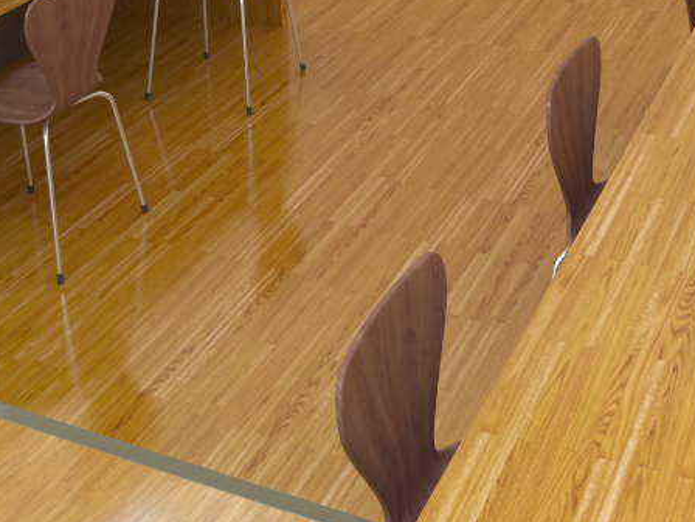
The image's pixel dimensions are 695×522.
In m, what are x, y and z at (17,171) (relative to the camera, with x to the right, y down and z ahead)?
(-0.94, -0.25, 3.88)

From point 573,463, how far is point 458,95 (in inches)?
109

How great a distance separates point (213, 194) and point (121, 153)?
0.42 metres

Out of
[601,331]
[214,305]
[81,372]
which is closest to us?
[601,331]

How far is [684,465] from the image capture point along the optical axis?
165 centimetres

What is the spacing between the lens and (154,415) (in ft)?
9.22

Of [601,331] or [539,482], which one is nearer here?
[539,482]

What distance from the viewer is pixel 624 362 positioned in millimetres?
1849

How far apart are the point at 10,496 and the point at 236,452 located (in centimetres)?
120

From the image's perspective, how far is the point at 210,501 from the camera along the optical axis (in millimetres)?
1365

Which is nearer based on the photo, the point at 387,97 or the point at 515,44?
the point at 387,97

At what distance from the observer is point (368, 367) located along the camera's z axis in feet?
5.79

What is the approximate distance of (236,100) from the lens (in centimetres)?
433

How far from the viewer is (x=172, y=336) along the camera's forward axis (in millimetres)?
3080

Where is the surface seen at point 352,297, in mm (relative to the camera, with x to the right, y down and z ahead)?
(12, 84, 3222)

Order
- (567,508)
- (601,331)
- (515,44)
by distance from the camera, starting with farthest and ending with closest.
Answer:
(515,44)
(601,331)
(567,508)

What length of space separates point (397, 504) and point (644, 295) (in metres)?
0.47

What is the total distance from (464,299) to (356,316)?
262 mm

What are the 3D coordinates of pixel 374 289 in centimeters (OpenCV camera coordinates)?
(6, 7, 325)

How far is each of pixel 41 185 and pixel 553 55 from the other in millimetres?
1822

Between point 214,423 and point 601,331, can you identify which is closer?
point 601,331

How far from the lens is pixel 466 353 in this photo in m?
3.00

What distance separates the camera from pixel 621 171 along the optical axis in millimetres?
2377
